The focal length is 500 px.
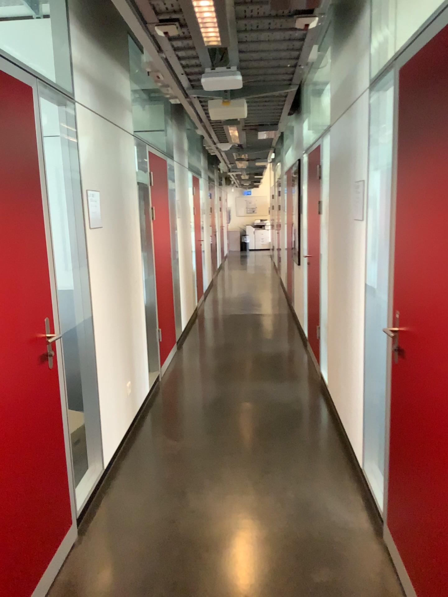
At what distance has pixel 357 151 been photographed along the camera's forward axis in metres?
2.92

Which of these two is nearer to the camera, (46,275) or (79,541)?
(46,275)

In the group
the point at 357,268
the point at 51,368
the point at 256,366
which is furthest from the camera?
the point at 256,366

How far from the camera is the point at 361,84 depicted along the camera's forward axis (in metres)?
2.78

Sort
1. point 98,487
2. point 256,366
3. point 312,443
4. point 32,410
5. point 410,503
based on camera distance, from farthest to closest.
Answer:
point 256,366, point 312,443, point 98,487, point 32,410, point 410,503

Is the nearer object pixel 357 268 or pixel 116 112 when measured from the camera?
pixel 357 268

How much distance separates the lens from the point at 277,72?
2725 millimetres

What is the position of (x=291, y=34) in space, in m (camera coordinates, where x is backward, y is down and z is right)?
(-2.26, -1.17, 0.31)

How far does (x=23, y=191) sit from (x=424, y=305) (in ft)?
5.18

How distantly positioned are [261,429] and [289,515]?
1.00 m

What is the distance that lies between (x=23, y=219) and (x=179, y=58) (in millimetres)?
1139

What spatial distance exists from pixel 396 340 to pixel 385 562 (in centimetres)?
101

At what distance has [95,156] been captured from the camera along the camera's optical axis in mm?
2893

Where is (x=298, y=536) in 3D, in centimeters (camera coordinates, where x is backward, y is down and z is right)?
(-238, 117, 36)

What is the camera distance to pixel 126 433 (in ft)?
11.6

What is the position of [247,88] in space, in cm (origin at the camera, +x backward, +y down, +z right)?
(-301, -124, 15)

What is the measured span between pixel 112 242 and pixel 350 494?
2.08 m

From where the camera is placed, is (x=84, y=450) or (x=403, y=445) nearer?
(x=403, y=445)

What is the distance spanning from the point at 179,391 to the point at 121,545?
6.50 feet

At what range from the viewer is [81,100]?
270cm

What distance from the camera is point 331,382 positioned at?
3.77 m

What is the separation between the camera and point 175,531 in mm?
2436

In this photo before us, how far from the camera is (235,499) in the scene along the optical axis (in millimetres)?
2693
